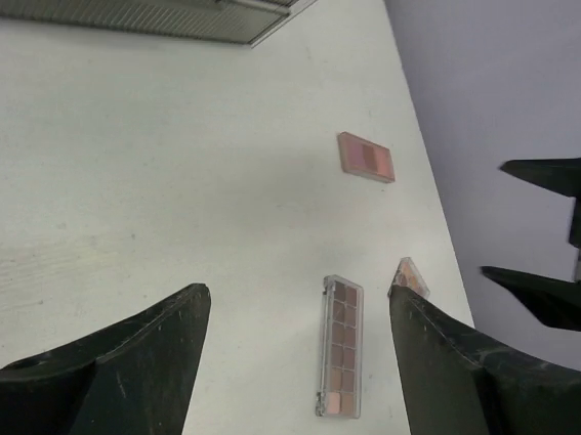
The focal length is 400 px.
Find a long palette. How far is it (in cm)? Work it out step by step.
Pixel: (341, 346)
Edge pixels: (337, 416), (345, 278)
Span in pixels = sqrt((345 - 337)^2 + (416 - 278)^2) = 138 px
True span ≈ 13.3 cm
Distance from the camera = focal length * true span / span in pixels = 400 * 13.3 / 138 = 38.6 cm
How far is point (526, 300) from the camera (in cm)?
28.9
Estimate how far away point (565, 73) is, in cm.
60.4
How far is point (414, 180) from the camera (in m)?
0.610
